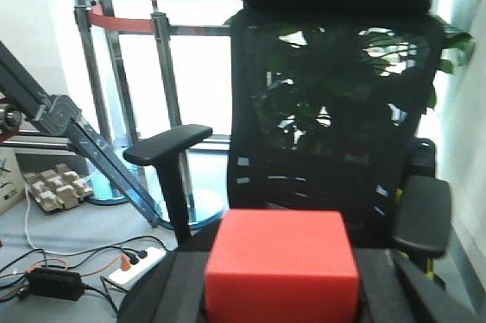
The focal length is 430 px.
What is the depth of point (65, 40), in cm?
193.9
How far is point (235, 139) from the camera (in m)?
1.03
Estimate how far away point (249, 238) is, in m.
0.09
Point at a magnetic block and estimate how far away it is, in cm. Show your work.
Location: (282, 276)
Opposite edges: (205, 296), (357, 296)
Span in the image = 357 - 205 = 152 px
Physical span ≈ 2.9 cm
Distance from the camera = focal length * physical span / span in the image = 430 * 2.9 / 152 = 8.2 cm
